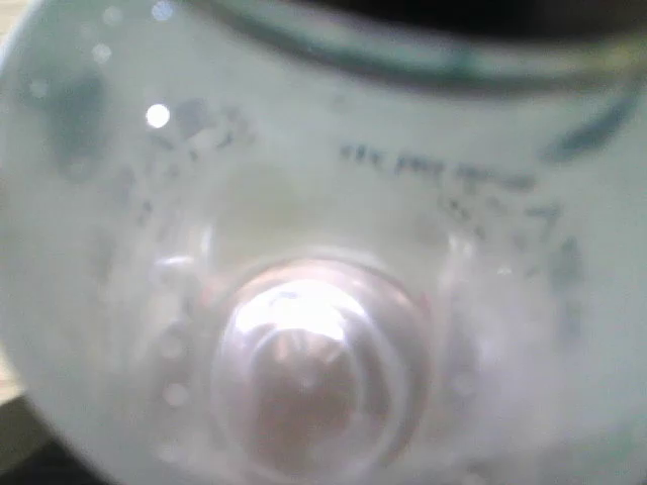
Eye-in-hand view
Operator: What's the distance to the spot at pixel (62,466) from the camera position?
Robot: 63 mm
